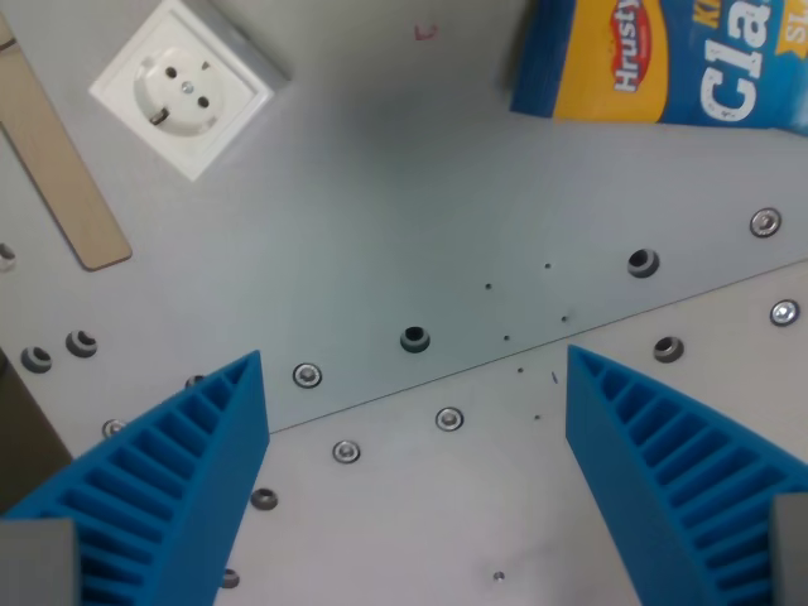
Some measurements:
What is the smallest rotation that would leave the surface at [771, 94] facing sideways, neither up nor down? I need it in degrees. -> 79
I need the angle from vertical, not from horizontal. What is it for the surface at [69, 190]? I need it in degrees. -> 89
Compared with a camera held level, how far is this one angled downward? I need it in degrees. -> 67
